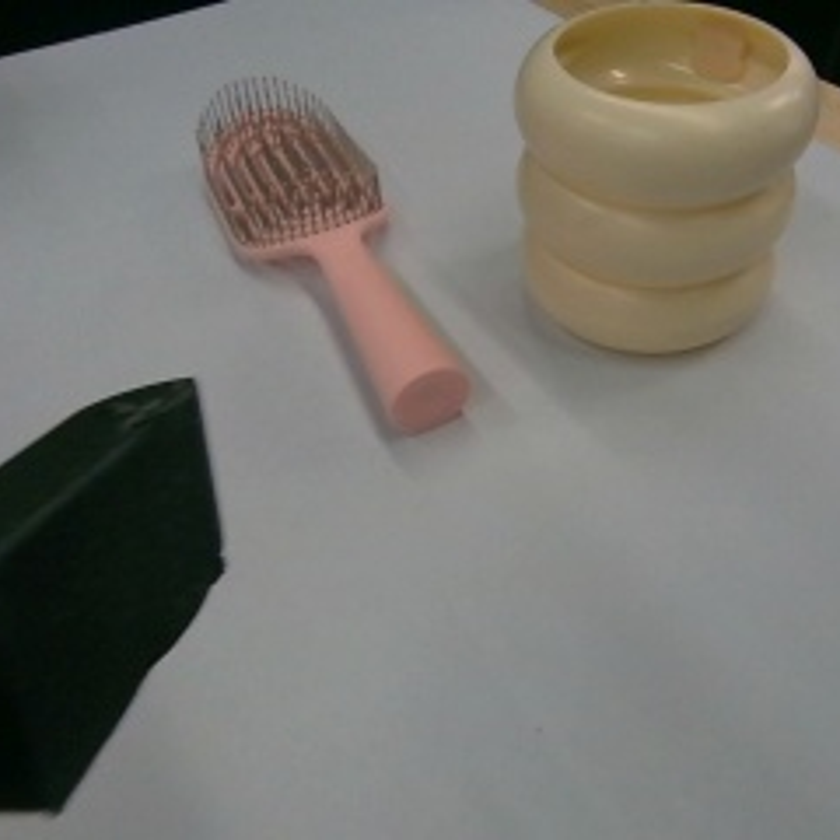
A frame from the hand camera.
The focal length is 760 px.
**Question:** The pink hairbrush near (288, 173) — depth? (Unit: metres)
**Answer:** 0.352 m.

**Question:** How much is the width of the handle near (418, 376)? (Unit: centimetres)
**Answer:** 2.5 cm.

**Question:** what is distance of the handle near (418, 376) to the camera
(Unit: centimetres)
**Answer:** 25.1 cm.

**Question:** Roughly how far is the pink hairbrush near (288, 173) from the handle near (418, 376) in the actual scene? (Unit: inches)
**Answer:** 6.3 in.

